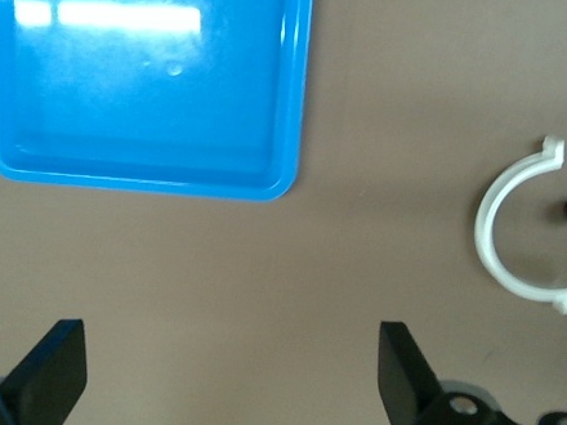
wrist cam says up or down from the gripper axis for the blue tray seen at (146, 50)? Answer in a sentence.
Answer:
In image space, the end effector points at the blue tray after moving up.
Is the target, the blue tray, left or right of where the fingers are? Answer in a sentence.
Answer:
The side of the gripper that the blue tray is on is the left.
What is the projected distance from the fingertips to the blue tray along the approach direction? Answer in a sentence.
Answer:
The forward offset of the blue tray from the gripper's fingertips along the approach axis is 0.378 meters.
